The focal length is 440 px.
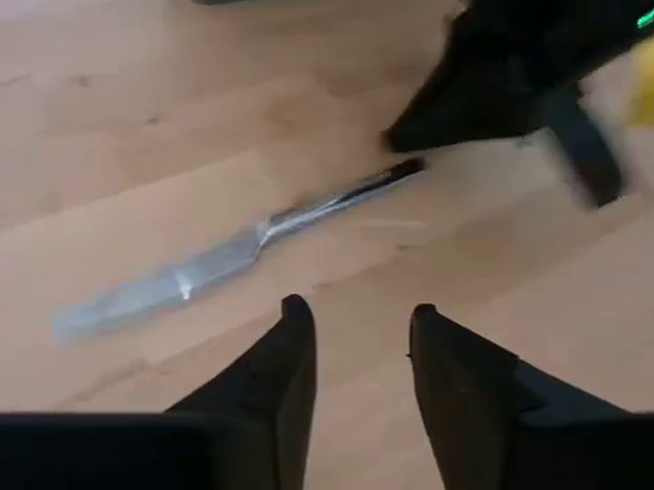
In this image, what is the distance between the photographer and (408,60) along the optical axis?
320 millimetres

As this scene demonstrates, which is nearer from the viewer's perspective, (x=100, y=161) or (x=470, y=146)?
(x=100, y=161)

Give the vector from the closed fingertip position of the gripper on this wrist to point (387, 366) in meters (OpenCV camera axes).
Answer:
(0.023, 0.042, 0.115)

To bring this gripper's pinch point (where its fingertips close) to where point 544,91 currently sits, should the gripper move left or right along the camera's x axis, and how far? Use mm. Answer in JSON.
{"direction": "right", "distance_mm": 97}

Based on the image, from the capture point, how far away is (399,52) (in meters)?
0.322

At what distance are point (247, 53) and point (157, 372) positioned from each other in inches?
8.19

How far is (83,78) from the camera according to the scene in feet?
0.842

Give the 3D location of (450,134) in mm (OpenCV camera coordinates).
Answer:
(70, -63, 252)

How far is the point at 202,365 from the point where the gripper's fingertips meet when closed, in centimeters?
12.3

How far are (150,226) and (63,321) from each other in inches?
2.40

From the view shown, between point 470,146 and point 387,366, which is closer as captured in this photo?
point 387,366

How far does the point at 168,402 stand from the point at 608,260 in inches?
10.75

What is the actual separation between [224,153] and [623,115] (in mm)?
307

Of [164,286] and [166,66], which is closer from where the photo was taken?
[164,286]

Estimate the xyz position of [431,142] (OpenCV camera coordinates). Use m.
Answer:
(0.062, -0.061, 0.265)

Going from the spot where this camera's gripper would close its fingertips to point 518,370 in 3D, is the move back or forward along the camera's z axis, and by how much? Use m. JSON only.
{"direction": "back", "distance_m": 0.039}

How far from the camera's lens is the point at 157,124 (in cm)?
25.5

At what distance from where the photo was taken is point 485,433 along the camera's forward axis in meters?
0.066

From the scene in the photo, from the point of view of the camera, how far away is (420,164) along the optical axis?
28.2 centimetres

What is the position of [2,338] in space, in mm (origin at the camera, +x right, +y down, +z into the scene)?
(-145, 42, 192)

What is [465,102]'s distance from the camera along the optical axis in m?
0.238

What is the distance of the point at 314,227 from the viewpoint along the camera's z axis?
24.9 cm

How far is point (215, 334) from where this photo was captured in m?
0.213

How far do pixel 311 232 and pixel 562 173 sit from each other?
0.609 feet

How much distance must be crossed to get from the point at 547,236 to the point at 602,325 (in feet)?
0.203
